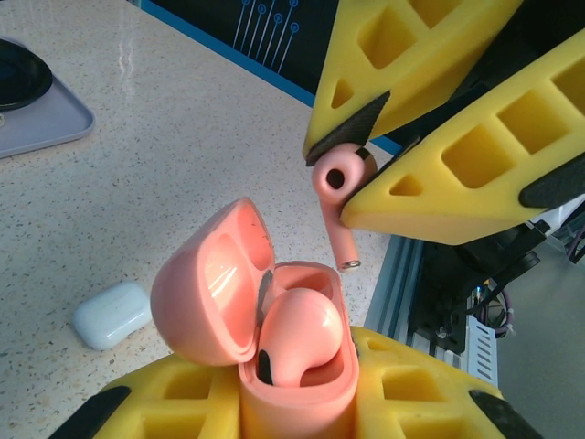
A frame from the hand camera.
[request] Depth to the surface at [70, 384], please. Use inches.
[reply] About 10.4 in
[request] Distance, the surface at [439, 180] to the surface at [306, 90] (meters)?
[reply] About 0.709 m
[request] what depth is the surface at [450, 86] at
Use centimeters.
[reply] About 10.4 cm
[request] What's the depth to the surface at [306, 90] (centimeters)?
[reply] About 73.3 cm
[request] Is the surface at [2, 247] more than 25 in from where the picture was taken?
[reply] No
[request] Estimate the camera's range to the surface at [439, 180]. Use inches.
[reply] About 2.8 in
